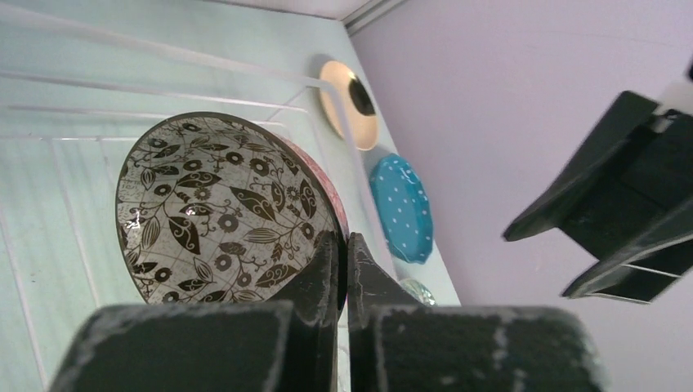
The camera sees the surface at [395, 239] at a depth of 57.9 centimetres.
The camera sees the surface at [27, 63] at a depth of 23.3 centimetres.
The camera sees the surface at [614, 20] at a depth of 52.6 centimetres.
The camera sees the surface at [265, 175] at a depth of 16.3 centimetres.
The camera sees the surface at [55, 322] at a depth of 21.1 centimetres.
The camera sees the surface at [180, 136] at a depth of 15.4 centimetres.
